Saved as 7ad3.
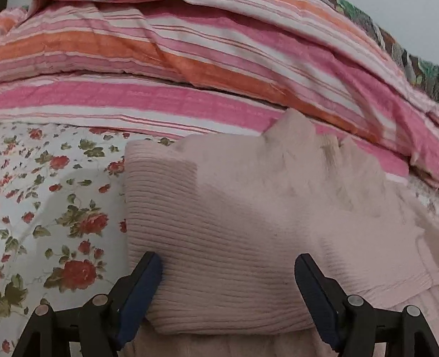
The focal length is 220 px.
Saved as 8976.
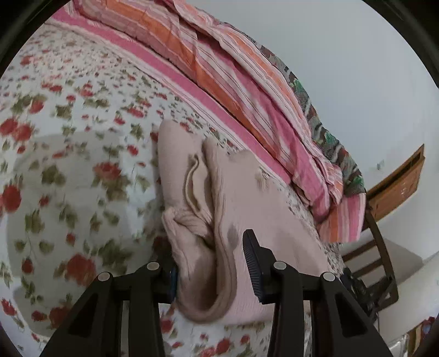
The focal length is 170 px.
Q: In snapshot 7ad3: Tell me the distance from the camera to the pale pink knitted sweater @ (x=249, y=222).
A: 136mm
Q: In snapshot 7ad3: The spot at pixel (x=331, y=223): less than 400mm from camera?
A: Yes
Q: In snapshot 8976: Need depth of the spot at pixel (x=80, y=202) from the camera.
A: 84mm
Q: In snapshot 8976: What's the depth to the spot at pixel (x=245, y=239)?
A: 112mm
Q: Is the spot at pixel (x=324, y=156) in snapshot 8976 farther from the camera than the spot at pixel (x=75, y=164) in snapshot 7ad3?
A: Yes
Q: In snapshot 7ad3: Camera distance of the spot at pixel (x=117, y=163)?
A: 176mm
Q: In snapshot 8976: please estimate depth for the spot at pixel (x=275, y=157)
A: 510mm
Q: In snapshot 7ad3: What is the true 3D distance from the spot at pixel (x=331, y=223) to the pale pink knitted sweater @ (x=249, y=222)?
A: 75mm
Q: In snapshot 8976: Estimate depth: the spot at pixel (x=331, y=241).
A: 572mm
